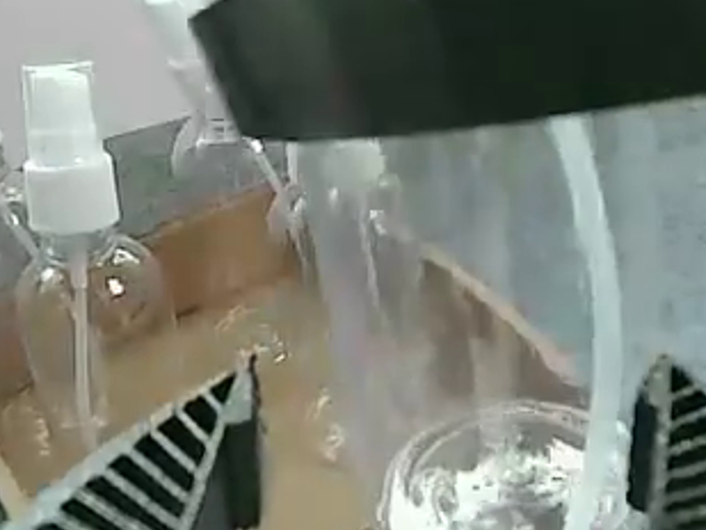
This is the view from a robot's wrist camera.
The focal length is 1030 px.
Q: Okay, how far behind the point at (x=87, y=485) does the point at (x=186, y=371) sit? I need it in m. Just the number.
A: 0.266
Q: Okay, how far behind the point at (x=186, y=492) does the point at (x=126, y=83) sit? I need it in m. Just the number.
A: 0.401
Q: Let me check the distance from the point at (x=186, y=492) to the point at (x=87, y=485). I need it in m. Just the number.
A: 0.011
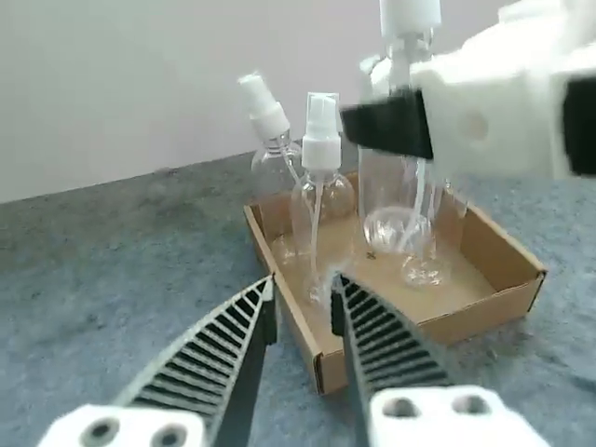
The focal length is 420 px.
Q: Okay, how far behind the point at (x=445, y=284) does the point at (x=103, y=117) sit? I need it in m. Just the number.
A: 0.119
Q: Okay, how far behind the point at (x=264, y=397) does the point at (x=227, y=32) sit? I need it in m. Just the number.
A: 0.153
Q: Let me check the distance from the point at (x=521, y=163) to the point at (x=511, y=386). I need it in m. Just the number.
A: 0.179
